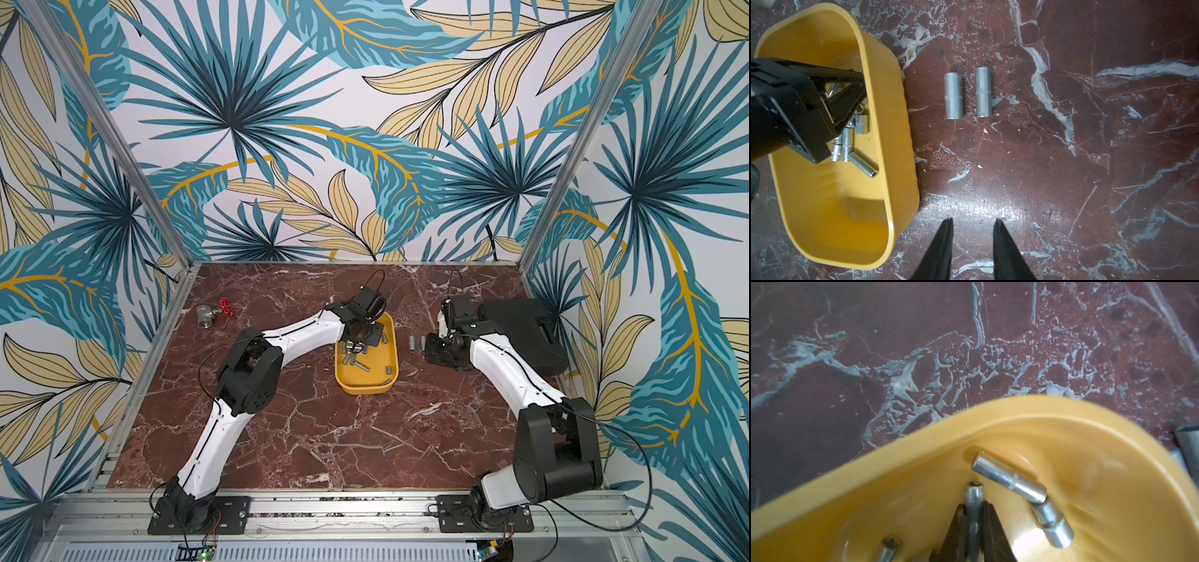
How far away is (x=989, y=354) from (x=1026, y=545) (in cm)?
12.0

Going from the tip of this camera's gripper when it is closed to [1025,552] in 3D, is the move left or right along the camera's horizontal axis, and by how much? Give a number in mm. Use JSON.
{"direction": "right", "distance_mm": 32}

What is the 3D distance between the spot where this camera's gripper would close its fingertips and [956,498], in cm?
1.3

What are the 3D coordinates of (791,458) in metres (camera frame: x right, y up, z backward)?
(-0.114, -0.022, -0.098)

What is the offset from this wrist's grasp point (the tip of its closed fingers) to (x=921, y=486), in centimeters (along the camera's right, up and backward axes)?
(-3.3, 1.3, -0.2)

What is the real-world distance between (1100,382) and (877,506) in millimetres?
166

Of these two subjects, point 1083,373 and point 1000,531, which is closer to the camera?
point 1000,531

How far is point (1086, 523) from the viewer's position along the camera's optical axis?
8.7cm

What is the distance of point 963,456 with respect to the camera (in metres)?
0.099

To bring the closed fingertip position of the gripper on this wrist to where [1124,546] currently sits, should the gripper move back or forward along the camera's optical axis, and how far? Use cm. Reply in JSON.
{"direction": "back", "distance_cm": 2.6}

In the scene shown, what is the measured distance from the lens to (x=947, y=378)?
0.349 ft

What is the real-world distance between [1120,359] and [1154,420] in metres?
0.049

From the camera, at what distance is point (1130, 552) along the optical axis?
6.8 cm

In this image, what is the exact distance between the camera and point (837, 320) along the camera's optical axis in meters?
0.104

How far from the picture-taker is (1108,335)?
115mm

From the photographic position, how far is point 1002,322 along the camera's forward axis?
111mm

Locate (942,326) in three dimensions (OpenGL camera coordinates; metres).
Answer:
(-0.022, 0.061, -0.108)

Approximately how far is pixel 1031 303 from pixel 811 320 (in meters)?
0.150

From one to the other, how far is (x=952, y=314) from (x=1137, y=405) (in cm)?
14.7

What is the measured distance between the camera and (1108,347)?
0.377 feet

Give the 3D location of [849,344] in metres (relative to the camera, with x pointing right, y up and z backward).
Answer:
(-0.083, 0.048, -0.104)

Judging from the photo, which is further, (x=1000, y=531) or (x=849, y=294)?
(x=849, y=294)

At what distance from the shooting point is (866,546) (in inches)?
3.60

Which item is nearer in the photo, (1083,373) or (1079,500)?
(1079,500)

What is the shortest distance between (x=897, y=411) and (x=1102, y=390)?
144 millimetres
